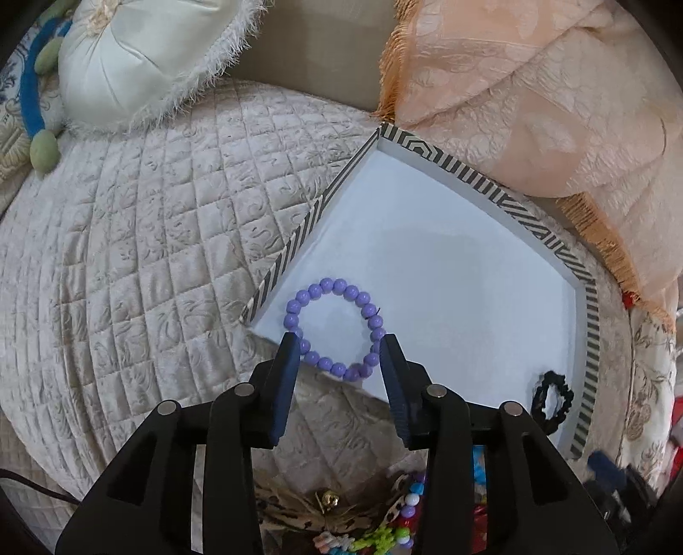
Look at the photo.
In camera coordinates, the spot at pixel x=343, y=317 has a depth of 18 cm.
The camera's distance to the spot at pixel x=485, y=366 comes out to 19 cm.
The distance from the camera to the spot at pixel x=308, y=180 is 23 cm.
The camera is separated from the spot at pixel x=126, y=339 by 14 cm.
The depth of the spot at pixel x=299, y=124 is 26 cm.
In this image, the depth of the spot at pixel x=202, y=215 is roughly 19 cm.
